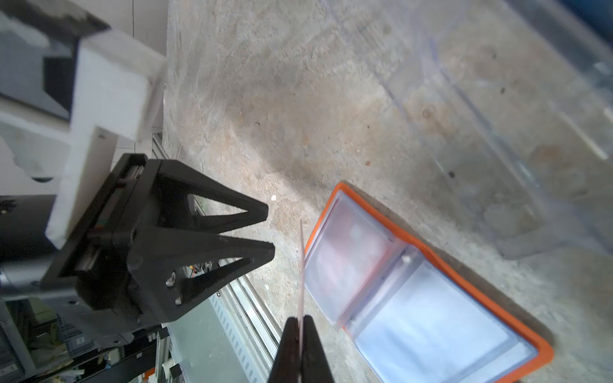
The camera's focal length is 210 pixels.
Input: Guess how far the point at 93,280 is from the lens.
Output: 10.4 cm.
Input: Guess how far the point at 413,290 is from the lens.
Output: 15.0 cm.
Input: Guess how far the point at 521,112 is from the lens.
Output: 10.5 cm.
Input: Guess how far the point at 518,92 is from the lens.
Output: 10.5 cm.
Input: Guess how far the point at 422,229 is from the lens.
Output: 14.2 cm.
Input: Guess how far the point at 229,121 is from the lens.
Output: 29.8 cm.
